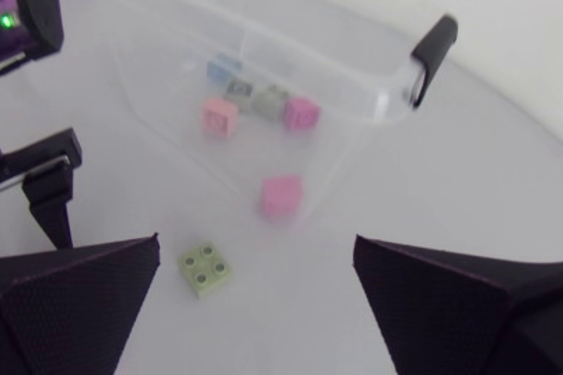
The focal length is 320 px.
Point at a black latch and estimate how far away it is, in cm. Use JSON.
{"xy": [433, 42], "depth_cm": 14.6}
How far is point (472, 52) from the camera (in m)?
0.486
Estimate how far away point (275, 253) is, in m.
0.258
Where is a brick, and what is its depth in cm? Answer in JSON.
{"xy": [203, 267], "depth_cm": 22.4}
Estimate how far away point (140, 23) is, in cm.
19.7
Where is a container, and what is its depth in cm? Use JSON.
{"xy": [244, 31], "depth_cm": 13.6}
